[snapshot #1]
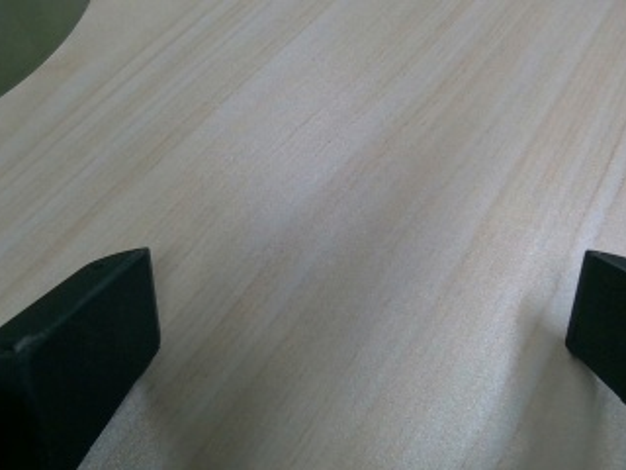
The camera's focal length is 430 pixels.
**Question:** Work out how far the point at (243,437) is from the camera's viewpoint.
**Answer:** 90 millimetres.

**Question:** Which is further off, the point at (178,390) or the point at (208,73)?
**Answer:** The point at (208,73).

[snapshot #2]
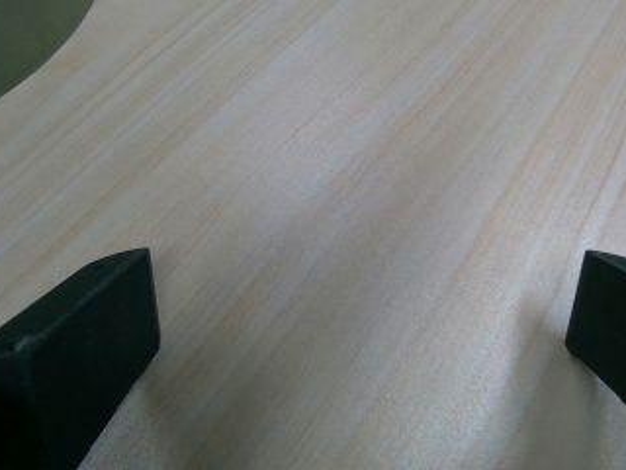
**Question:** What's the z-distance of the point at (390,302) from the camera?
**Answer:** 102 millimetres.

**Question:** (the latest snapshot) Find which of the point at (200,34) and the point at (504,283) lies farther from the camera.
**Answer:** The point at (200,34).

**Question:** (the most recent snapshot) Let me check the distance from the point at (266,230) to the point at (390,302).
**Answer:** 36 millimetres.

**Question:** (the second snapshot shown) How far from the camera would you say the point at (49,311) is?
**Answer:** 62 millimetres.

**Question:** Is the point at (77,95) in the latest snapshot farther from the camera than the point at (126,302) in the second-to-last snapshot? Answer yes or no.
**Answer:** Yes.

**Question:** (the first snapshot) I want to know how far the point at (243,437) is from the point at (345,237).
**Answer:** 52 millimetres.

